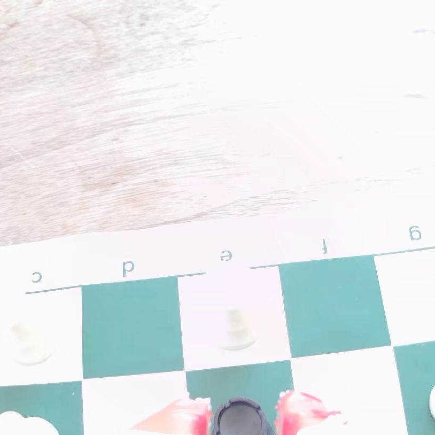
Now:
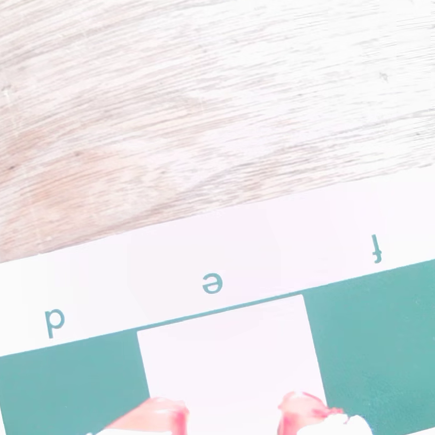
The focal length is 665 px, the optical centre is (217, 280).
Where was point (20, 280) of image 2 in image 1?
[110, 244]
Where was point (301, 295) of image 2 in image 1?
[277, 267]
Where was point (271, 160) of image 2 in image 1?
[268, 196]
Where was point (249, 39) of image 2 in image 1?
[264, 131]
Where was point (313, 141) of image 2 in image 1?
[294, 188]
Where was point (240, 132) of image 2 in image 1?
[252, 180]
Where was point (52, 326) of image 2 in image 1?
[126, 270]
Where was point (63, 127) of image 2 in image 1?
[148, 166]
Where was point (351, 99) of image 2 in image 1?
[319, 168]
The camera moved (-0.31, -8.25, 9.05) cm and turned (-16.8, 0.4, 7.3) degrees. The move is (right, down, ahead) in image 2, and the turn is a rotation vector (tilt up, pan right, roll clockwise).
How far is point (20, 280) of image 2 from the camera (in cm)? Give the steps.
Match in image 1: (110, 244)
Lens distortion: too large to triangulate
Depth by eye ~ 15.3 cm
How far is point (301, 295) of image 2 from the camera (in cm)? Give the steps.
Match in image 1: (277, 267)
Lens distortion: small
Corrected for the turn = (277, 267) rotated by (16.8, -0.4, -7.3) degrees = (260, 58)
Parallax in y = 58 - 295 = -237 px
Pixels from centre = 58 - 280 = -222 px
Depth = (focal length * move down - pixels from centre * move ahead) / parallax = (665 * (-8.25) - (-222) * 9.05) / (-237) = (-5486.25 - (-2009.1)) / (-237) = -3477.15 / (-237) = 14.7 cm
